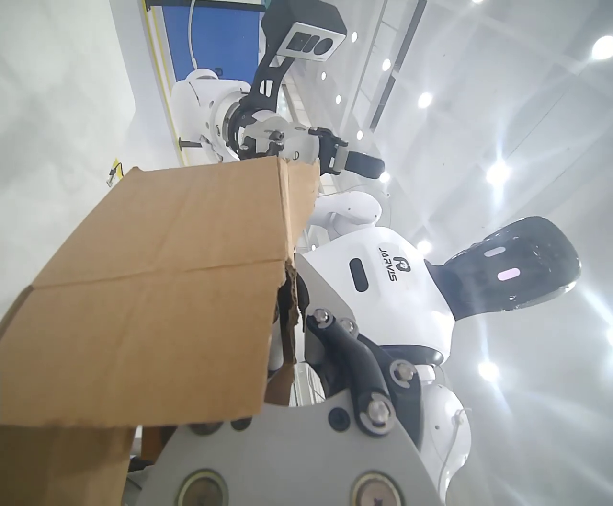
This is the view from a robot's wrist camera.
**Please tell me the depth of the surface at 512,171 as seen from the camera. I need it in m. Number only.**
3.04

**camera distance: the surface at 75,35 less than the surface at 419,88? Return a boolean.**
True

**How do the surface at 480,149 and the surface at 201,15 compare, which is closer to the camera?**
surface at 201,15

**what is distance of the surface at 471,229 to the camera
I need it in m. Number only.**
3.69

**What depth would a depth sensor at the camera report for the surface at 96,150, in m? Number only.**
0.37

